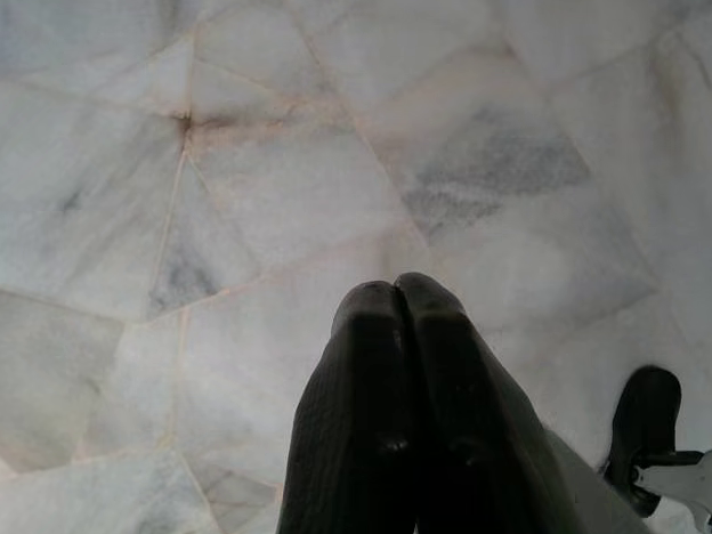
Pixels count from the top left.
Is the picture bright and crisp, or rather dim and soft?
It is rather dim and a bit soft, with muted colours.
I'd like the distance from the camera to point (592, 210).
approximately 65.0 centimeters
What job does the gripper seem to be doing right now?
No clear task is under way; the gripper is just pointed at the floor with nothing visibly held.
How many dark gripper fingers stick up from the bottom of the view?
There are two dark gripper fingers.
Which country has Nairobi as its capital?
Kenya
